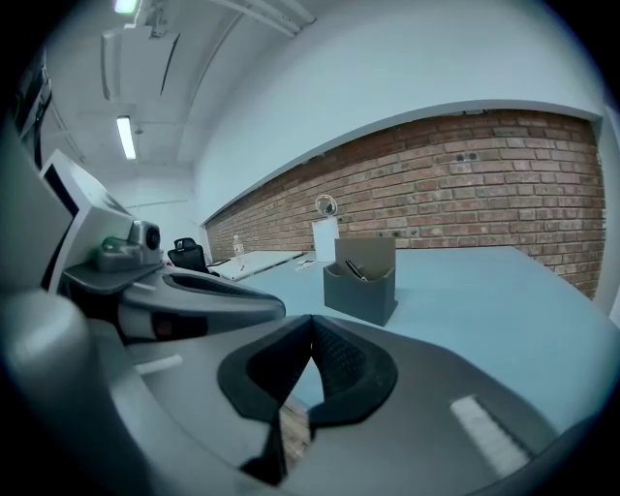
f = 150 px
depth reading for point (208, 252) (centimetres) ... 316
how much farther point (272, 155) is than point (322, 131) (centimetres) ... 28
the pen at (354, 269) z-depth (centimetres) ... 30
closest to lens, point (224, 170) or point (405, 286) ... point (405, 286)
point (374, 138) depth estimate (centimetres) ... 66
